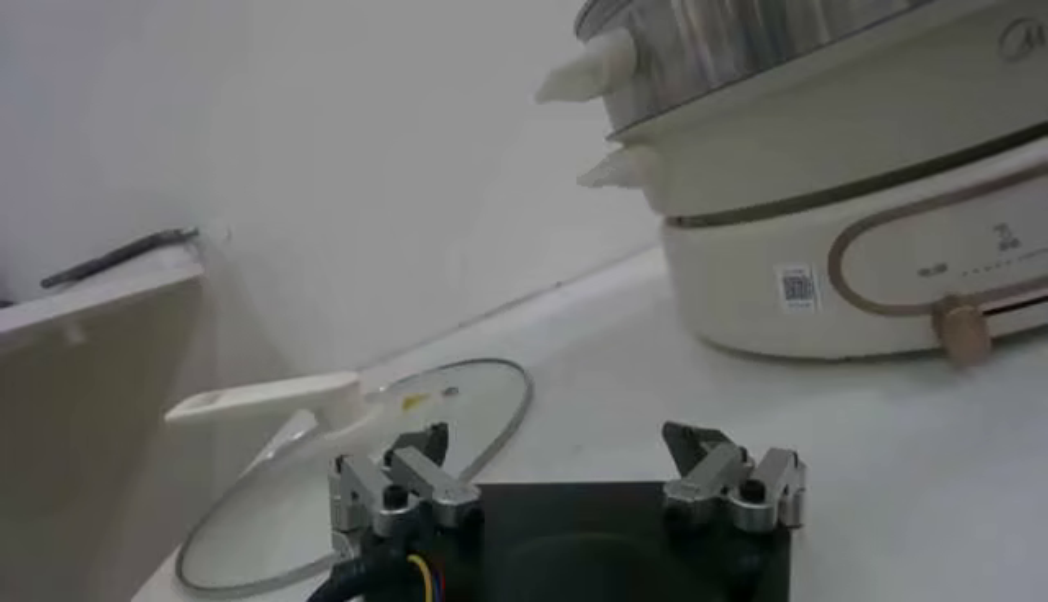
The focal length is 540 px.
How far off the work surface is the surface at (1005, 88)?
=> Approximately 11.2 centimetres
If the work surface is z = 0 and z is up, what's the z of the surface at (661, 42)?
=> Approximately 18.5 centimetres
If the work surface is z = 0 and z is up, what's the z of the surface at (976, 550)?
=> Approximately 0.0 centimetres
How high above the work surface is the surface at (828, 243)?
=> Approximately 7.3 centimetres
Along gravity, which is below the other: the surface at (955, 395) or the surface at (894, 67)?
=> The surface at (955, 395)
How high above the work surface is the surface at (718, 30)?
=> Approximately 17.8 centimetres
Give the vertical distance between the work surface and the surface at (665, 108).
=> Approximately 15.6 centimetres
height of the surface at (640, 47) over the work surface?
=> Approximately 18.9 centimetres
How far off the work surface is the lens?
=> Approximately 15.9 centimetres
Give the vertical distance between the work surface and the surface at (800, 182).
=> Approximately 10.3 centimetres
